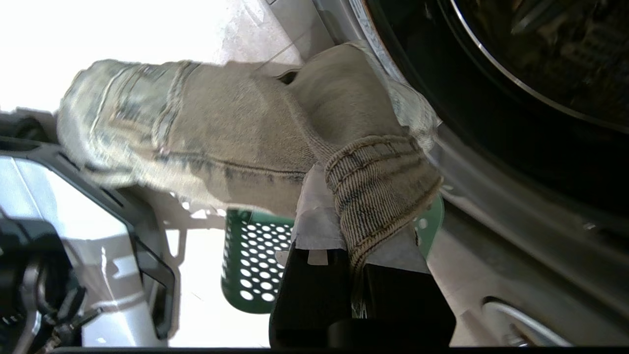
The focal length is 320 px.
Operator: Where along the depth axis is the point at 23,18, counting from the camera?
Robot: Depth: 57.2 centimetres.
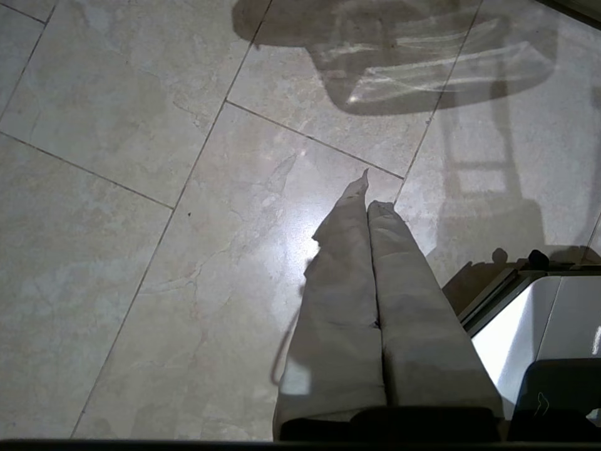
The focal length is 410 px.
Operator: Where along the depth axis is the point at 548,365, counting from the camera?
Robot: Depth: 42.1 centimetres.
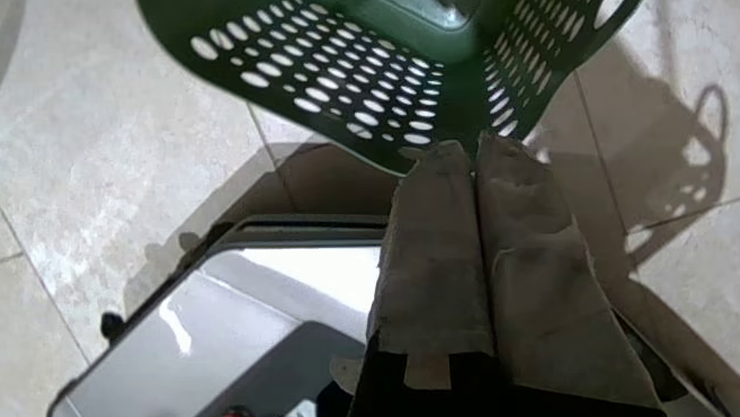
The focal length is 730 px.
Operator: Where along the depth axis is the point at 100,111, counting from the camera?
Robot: Depth: 83.0 centimetres.
